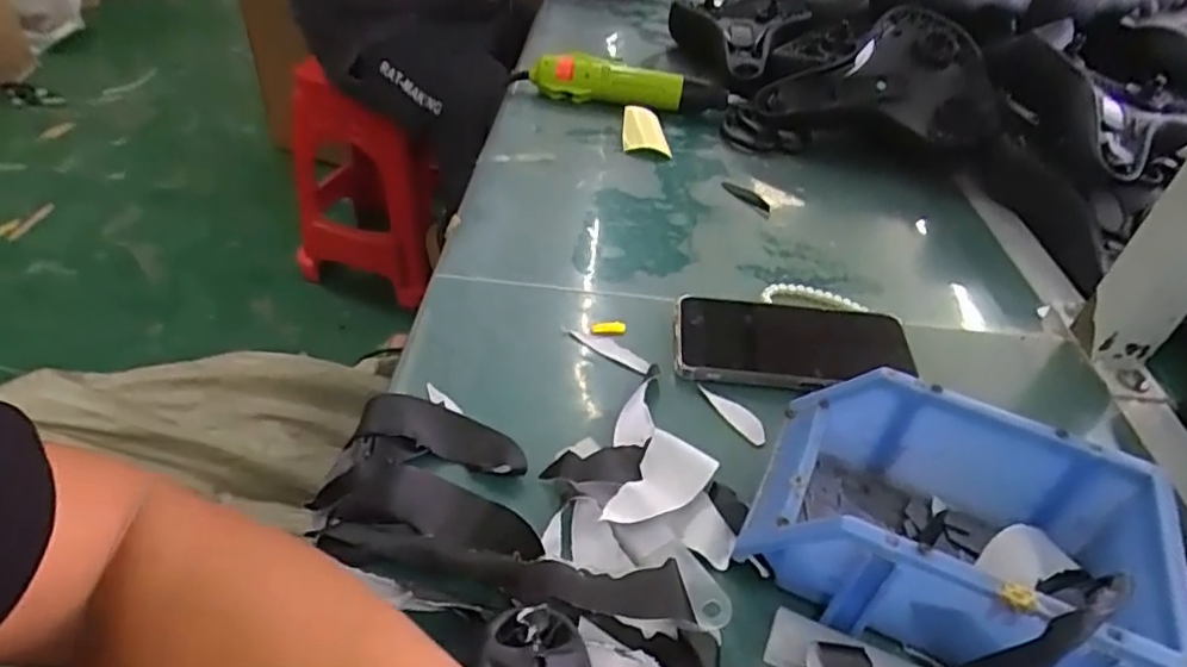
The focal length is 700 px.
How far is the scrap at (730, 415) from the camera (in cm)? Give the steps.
Opposite edges: (697, 384), (766, 441)
Physical size across the view ≈ 5.8 cm
Size in the image = √((766 - 697)² + (441 - 384)²) = 89 px
Distance = focal length · physical size / size in the image = 700 · 5.8 / 89 = 45.6 cm
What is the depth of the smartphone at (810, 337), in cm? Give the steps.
Opposite edges: (674, 337), (912, 358)
Physical size across the view ≈ 17.1 cm
Size in the image = √((912 - 674)² + (358 - 337)²) = 239 px
Distance = focal length · physical size / size in the image = 700 · 17.1 / 239 = 50.1 cm
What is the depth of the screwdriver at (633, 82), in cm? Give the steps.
Opposite edges: (514, 74), (728, 94)
Physical size across the view ≈ 25.3 cm
Size in the image = √((728 - 514)² + (94 - 74)²) = 215 px
Distance = focal length · physical size / size in the image = 700 · 25.3 / 215 = 82.4 cm
